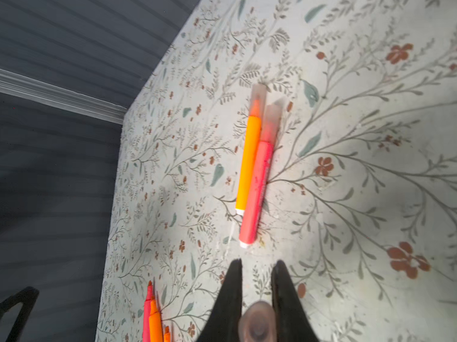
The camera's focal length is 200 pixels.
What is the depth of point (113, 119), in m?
0.753
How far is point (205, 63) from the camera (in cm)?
34.8
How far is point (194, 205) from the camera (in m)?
0.295
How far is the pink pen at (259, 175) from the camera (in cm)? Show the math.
Real size ≈ 13.5 cm
Opposite edges: (245, 247), (274, 102)
Size in the image = √((274 - 245)² + (247 - 102)²) = 148 px
Distance from the camera = focal length · real size / size in the image = 200 · 13.5 / 148 = 18.2 cm
